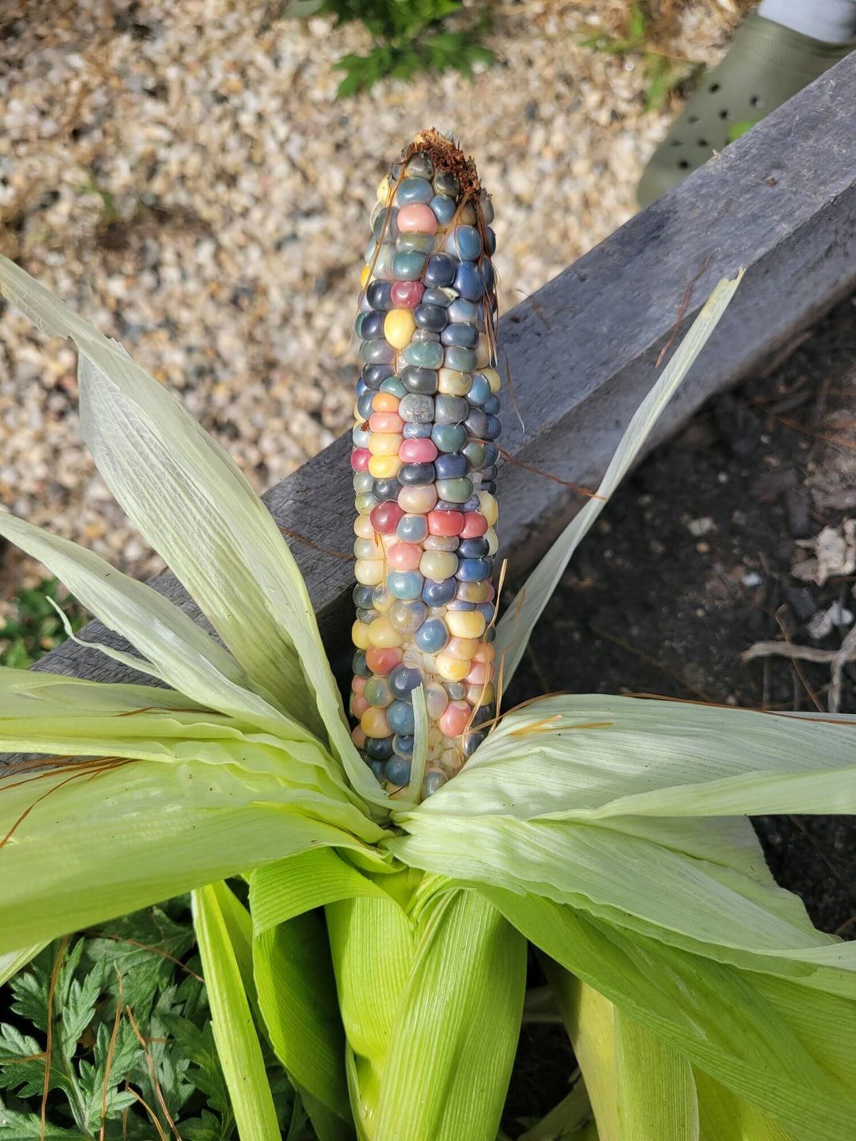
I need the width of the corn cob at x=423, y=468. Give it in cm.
It measures about 3.0 cm.
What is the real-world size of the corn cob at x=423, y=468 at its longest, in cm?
I make the corn cob at x=423, y=468 about 14.7 cm.
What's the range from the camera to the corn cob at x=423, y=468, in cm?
It's roughly 26.9 cm from the lens.
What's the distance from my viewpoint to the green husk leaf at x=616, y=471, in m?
0.286 m or so.
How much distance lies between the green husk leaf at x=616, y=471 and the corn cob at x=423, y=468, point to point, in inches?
~1.9 in
